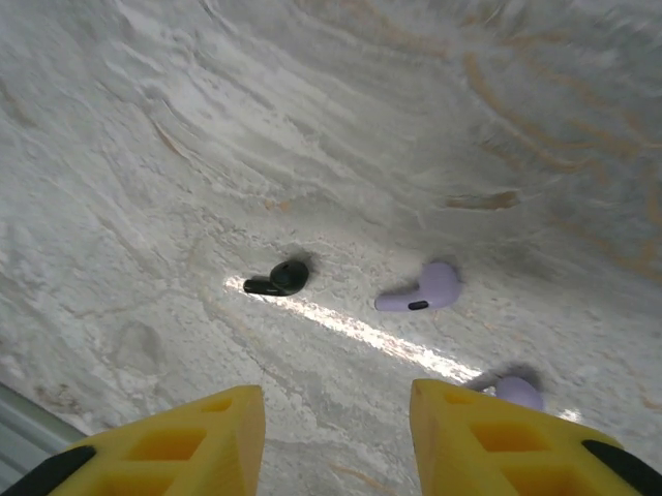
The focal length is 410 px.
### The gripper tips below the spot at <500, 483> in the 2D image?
no

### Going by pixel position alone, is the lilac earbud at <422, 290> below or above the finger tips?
above

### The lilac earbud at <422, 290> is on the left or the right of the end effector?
right

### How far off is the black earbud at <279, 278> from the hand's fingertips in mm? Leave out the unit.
73

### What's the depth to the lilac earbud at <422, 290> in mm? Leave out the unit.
144

